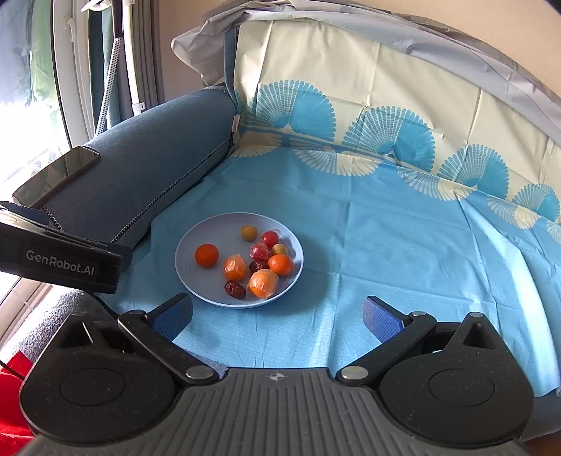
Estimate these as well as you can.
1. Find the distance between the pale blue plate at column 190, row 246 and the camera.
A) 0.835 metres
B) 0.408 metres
B
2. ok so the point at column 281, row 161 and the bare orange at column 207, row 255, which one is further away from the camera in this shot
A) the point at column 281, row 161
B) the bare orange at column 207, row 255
A
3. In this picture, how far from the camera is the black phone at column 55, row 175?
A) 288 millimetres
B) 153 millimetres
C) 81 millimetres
A
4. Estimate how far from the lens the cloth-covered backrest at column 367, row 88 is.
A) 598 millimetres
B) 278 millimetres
A
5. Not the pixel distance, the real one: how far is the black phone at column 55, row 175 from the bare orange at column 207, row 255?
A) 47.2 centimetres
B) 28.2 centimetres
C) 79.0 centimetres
B
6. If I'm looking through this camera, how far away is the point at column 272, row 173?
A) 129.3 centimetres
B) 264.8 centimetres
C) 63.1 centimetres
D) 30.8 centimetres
C
